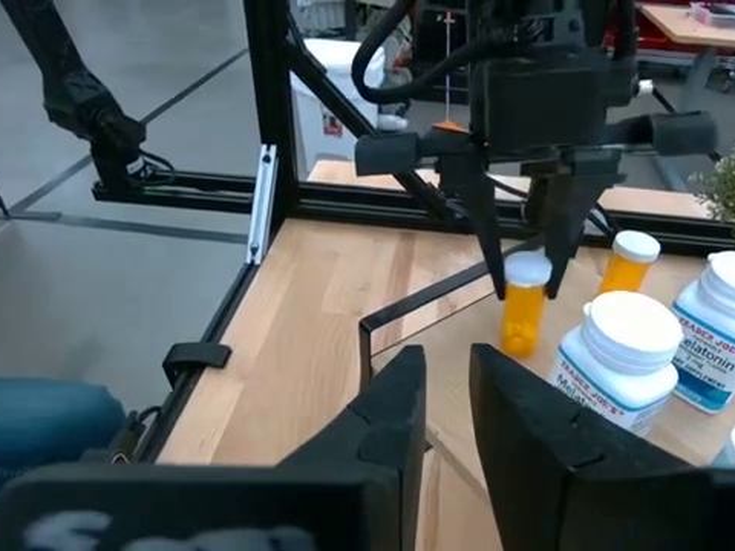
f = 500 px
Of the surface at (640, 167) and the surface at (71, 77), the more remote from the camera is the surface at (640, 167).
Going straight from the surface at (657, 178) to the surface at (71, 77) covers 2.74 m.
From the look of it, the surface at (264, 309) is 0.55 m from the camera.
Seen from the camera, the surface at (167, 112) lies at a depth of 3.17 m.
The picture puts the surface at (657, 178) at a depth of 2.55 m.
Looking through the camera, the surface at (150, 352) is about 1.63 m away.
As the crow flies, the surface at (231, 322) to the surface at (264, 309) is 0.04 m.
